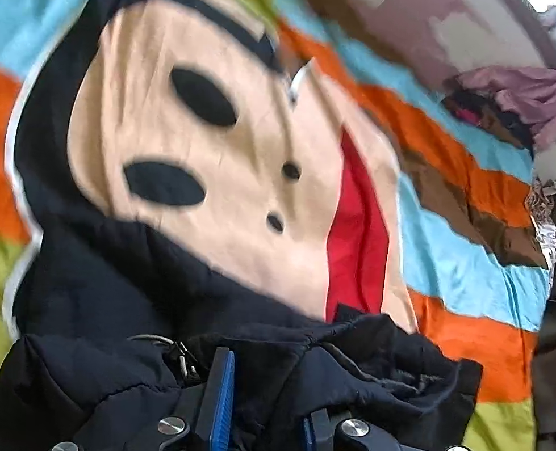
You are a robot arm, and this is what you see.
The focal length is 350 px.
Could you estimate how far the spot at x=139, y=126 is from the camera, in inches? 14.8 in
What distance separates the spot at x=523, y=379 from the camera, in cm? 65.2 cm
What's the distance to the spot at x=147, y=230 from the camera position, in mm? 290 mm
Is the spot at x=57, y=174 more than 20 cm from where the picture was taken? yes
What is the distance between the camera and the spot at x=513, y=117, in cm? 97.5 cm
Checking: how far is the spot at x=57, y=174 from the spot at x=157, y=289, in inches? 7.0 in
